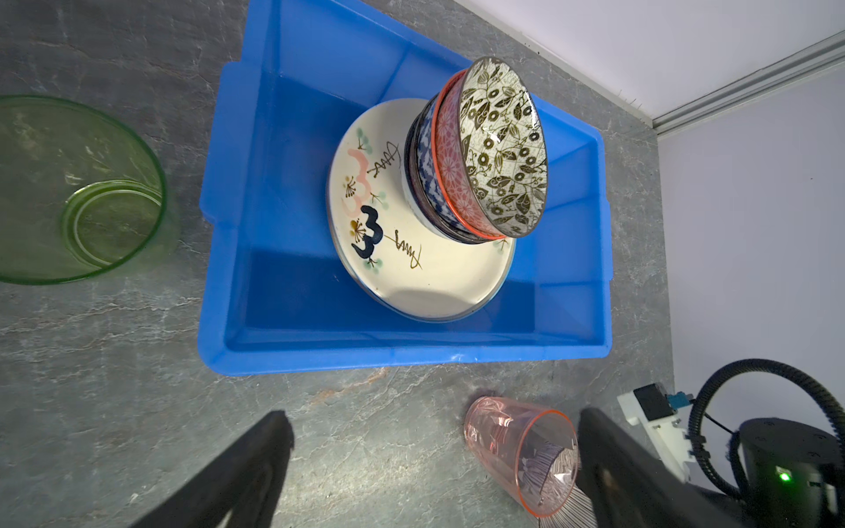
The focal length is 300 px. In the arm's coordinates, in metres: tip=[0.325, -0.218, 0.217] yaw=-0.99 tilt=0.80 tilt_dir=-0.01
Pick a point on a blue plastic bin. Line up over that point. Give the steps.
Blue plastic bin: pixel (321, 357)
Going straight down, the gripper lands at: (311, 356)
Offset right in the image ≈ -0.012 m, after correcting for the viewing angle (in raw pixels, the point is right of the landing spot)
Offset up in the image ≈ 0.011 m
Image right, in the arm's axes = (cos(yaw), sin(yaw)) = (cos(-0.99), sin(-0.99)) = (0.549, -0.836)
Image up, in the arm's axes = (-sin(yaw), cos(yaw)) = (0.836, 0.549)
Move = offset right * image right + offset up * image up = -0.012 * (0.549, -0.836) + 0.011 * (0.836, 0.549) = (0.003, 0.016) m
Target = tip + move = (0.325, -0.218) + (0.003, 0.016) = (0.328, -0.202) m
Distance to move = sqrt(0.003^2 + 0.016^2) = 0.016 m
Lined up already (within 0.02 m)? 0.016 < 0.02, so yes
